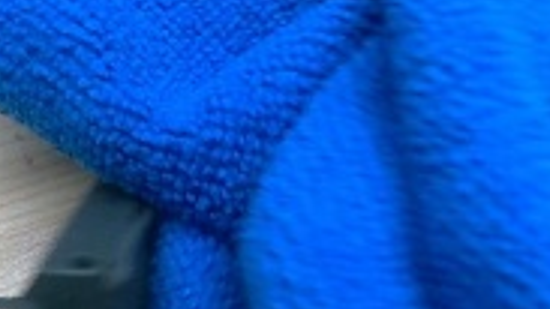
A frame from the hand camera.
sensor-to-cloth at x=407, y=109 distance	0.07 m
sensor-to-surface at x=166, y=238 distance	0.08 m
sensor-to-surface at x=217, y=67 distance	0.08 m
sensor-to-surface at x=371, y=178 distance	0.07 m
